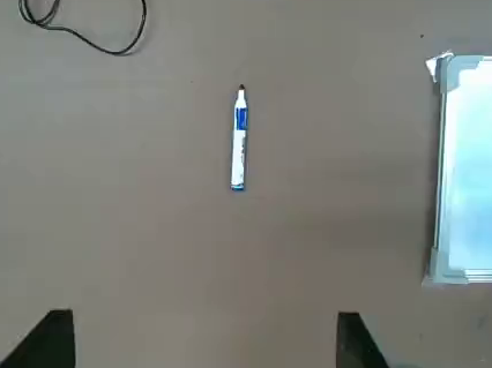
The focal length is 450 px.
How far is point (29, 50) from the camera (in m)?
0.581
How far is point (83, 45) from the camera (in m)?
0.579
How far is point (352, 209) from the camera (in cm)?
59.5
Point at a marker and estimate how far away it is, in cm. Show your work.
Pixel: (241, 106)
Endpoints: (237, 190), (242, 84)
Apparent span = sqrt((242 - 237)^2 + (190 - 84)^2) = 106 px
Real span ≈ 13.8 cm
Depth = focal length * real span / apparent span = 450 * 13.8 / 106 = 58.6 cm
